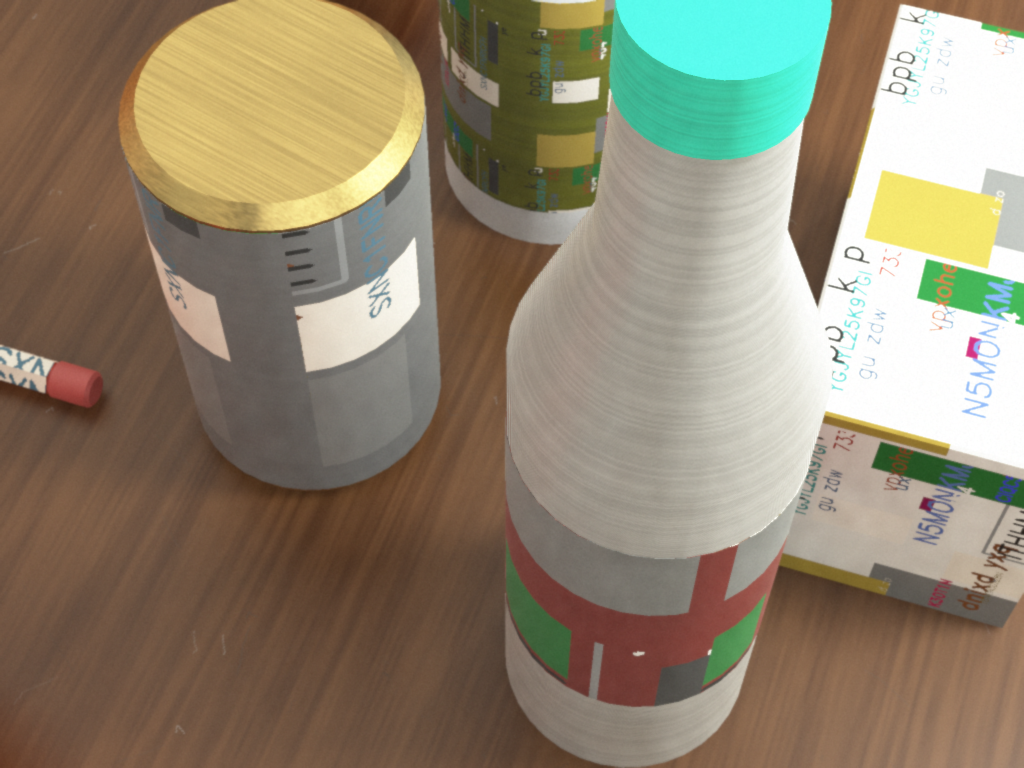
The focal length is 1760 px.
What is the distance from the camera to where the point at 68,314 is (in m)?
0.495

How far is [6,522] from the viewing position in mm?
460

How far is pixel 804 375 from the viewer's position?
307 millimetres

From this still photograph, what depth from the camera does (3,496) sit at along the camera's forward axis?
46.4 cm

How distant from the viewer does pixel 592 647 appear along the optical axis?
0.370 m

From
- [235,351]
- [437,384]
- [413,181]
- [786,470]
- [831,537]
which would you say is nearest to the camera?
[786,470]

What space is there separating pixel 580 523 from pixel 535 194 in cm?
18.0

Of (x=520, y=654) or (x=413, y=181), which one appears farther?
(x=520, y=654)

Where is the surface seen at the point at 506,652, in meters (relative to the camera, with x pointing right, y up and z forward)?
(-0.001, -0.066, 0.432)

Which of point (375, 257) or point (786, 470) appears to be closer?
point (786, 470)

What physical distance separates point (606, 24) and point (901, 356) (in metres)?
0.111

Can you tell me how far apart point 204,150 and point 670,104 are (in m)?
0.152

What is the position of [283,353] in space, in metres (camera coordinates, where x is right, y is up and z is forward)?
(-0.052, 0.007, 0.404)

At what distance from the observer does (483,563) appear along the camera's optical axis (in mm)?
455

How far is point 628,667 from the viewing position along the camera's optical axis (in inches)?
14.71

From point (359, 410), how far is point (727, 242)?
180 millimetres

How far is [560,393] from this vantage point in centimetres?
30.6
